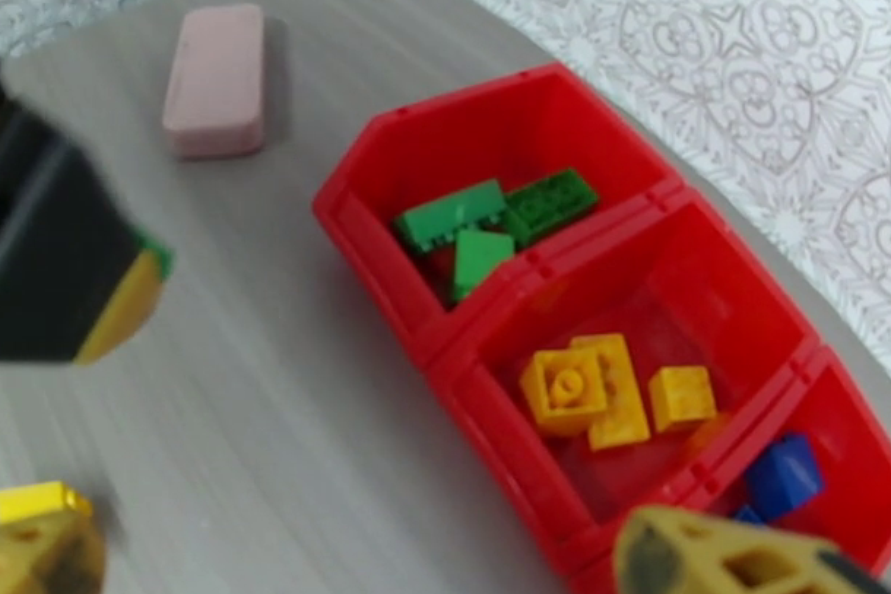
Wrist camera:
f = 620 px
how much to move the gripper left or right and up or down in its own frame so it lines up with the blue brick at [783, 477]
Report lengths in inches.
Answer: right by 8.7 inches, then down by 5.4 inches
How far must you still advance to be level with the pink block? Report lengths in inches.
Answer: roughly 13.0 inches
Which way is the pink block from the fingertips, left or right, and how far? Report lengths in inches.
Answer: left by 4.1 inches
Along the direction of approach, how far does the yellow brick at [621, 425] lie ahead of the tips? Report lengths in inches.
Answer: roughly 6.2 inches
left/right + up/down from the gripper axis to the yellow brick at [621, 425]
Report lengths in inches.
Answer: right by 5.1 inches, then down by 5.0 inches
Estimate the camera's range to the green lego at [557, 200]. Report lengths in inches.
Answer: roughly 14.6 inches
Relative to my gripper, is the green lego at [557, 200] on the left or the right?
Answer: right
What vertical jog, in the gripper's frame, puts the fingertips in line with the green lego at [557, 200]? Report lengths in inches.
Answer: down by 2.2 inches
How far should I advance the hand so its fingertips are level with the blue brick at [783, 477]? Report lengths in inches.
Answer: roughly 4.3 inches
